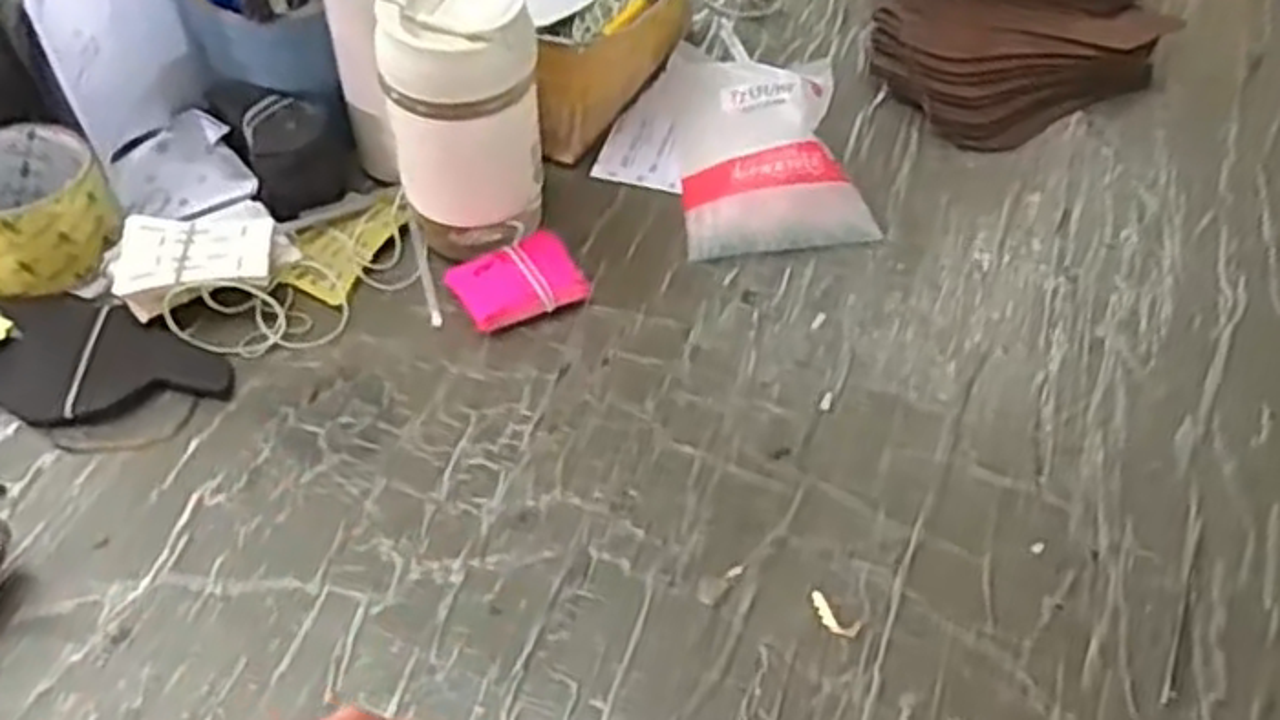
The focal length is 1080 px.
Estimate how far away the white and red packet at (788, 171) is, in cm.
69.8
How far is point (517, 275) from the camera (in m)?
0.615
